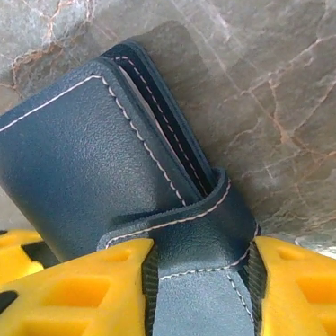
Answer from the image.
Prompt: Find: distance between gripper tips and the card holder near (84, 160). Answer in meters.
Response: 0.04 metres.

